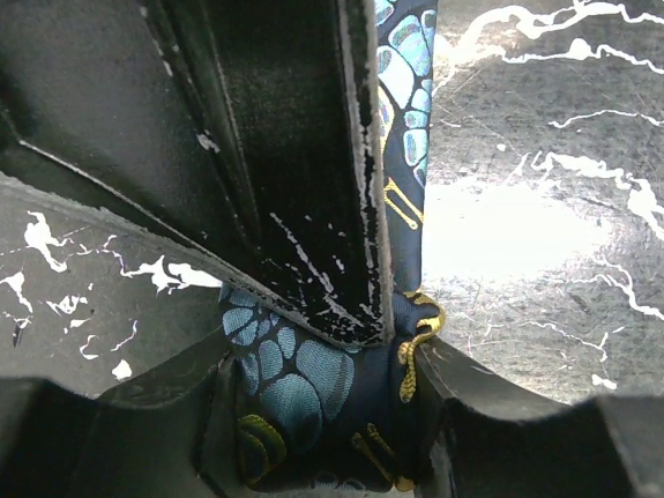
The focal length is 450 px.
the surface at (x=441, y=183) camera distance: 15.4 cm
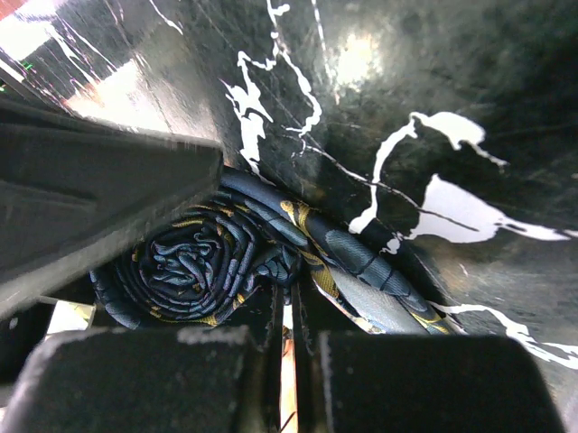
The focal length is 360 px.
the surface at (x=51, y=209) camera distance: 8.9 cm
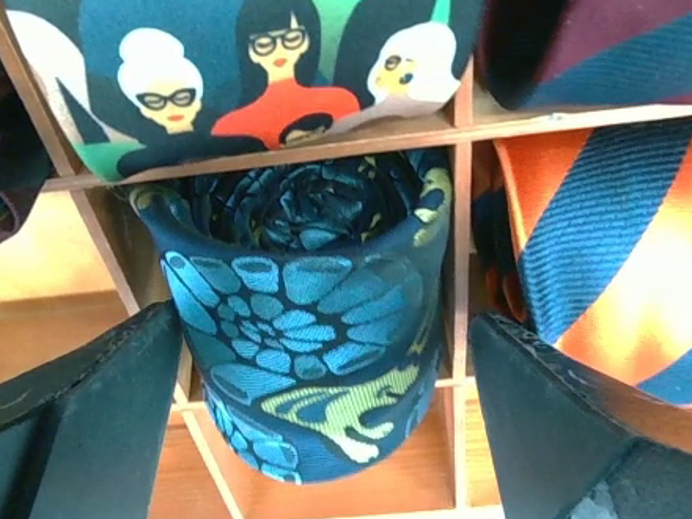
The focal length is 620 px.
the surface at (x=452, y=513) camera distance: 23.9 cm
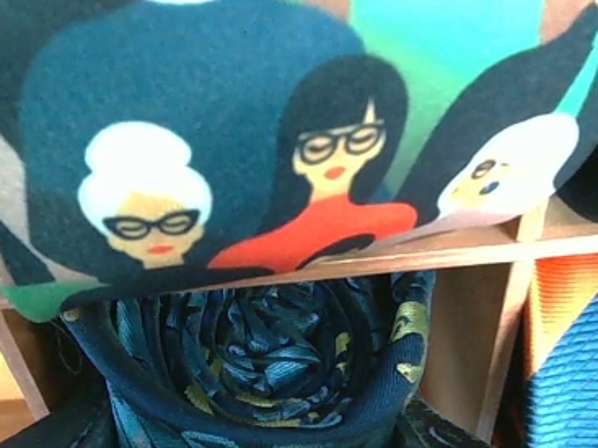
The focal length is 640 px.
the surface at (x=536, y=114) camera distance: 6.5 cm
